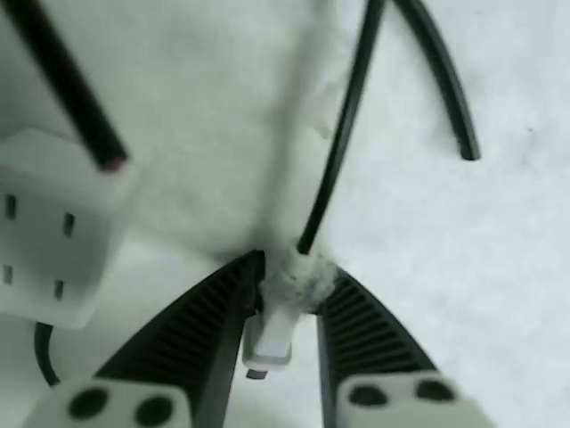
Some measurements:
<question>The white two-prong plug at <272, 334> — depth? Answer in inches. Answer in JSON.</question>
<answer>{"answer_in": 4.8}</answer>
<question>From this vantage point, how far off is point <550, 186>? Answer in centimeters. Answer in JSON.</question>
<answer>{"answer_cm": 10.8}</answer>
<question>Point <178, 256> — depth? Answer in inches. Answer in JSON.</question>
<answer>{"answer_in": 4.9}</answer>
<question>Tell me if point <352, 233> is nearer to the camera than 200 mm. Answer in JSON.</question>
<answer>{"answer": true}</answer>
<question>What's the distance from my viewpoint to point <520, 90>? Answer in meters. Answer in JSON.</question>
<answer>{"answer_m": 0.094}</answer>
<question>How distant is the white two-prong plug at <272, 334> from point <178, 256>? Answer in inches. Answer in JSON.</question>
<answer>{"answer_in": 1.5}</answer>
